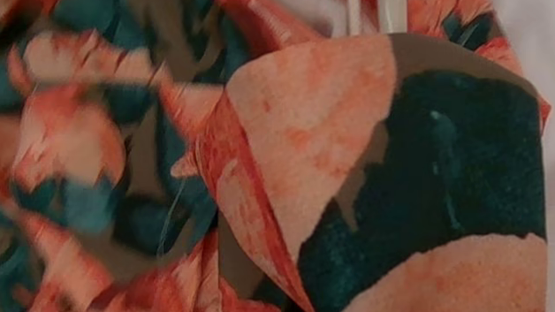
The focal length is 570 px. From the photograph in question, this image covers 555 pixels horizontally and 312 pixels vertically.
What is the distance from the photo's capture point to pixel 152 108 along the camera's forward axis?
8.80 inches

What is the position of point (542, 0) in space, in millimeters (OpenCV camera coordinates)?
(107, -63, 226)

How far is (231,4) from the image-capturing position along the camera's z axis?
20.9 centimetres

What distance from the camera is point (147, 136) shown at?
0.230 meters

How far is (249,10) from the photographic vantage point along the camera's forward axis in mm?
207

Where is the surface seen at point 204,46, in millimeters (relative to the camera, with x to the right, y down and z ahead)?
(-26, -39, 213)

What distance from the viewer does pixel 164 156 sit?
22.8 centimetres

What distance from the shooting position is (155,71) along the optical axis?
0.724ft

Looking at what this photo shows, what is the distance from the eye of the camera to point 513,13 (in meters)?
0.230

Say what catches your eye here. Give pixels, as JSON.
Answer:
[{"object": "shirt", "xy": [412, 232]}]

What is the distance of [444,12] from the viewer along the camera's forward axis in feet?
0.642
